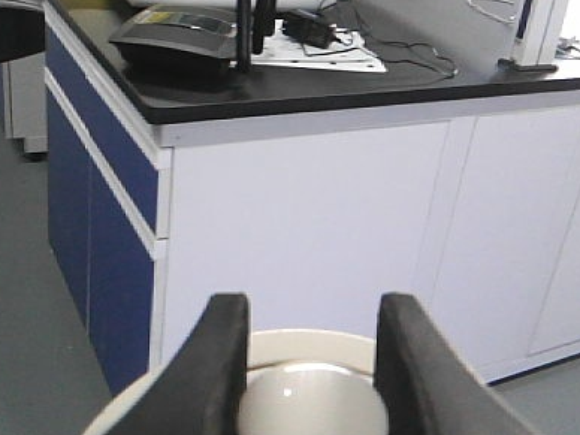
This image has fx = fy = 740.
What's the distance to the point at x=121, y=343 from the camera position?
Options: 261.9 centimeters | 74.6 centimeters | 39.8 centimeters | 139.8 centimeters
139.8 centimeters
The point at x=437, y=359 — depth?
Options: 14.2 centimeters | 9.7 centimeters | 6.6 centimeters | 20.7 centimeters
9.7 centimeters
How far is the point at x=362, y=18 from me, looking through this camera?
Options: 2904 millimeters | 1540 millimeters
1540 millimeters
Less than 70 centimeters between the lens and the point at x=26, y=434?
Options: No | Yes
No
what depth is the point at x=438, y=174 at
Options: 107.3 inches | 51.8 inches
51.8 inches
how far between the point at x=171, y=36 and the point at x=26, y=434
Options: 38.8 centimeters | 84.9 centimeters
84.9 centimeters
